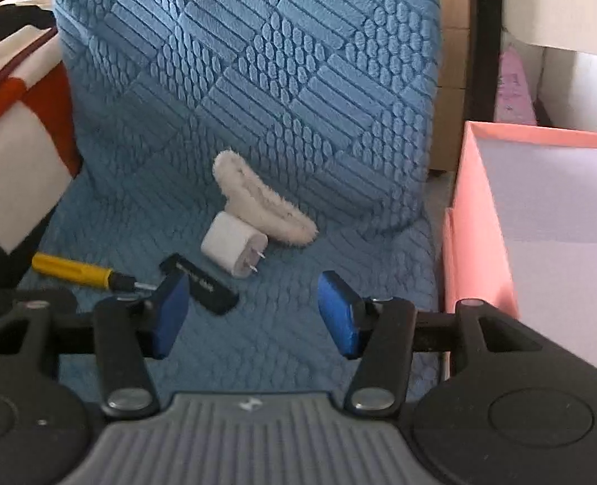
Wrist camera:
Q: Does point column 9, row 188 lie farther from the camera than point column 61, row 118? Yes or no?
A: no
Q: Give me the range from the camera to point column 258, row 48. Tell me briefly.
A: 28.4 centimeters, roughly.
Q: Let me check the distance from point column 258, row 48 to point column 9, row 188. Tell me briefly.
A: ~26.7 centimeters
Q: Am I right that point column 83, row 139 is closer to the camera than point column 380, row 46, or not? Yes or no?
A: no
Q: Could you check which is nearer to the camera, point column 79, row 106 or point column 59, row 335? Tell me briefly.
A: That's point column 59, row 335.
